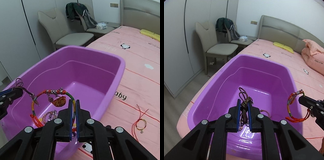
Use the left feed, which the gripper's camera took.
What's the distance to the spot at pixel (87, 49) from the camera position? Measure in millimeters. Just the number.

325

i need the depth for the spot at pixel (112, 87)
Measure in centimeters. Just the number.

19

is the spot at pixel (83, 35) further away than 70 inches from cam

no

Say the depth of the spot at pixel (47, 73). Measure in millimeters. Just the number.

325

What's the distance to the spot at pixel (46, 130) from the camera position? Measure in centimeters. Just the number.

6

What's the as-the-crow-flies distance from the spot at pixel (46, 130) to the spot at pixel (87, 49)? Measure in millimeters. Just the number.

308

